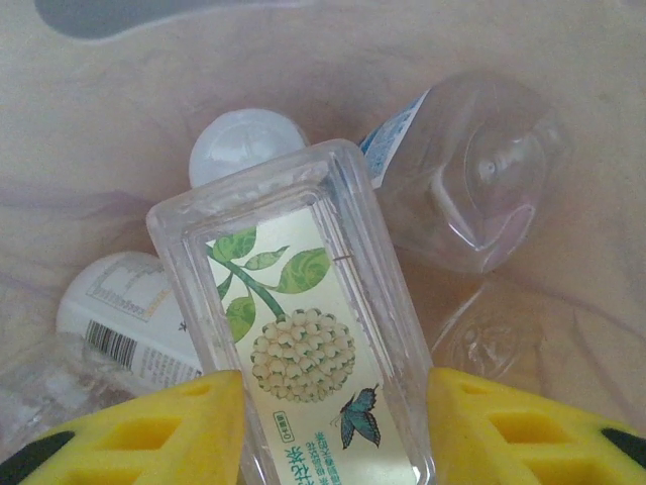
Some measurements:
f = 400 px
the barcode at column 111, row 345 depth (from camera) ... 0.172 metres.
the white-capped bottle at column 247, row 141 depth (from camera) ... 0.164 metres.
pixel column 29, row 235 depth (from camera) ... 0.166 metres.
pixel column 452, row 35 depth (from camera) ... 0.124 metres.
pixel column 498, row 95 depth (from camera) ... 0.128 metres.
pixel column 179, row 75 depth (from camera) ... 0.161 metres.
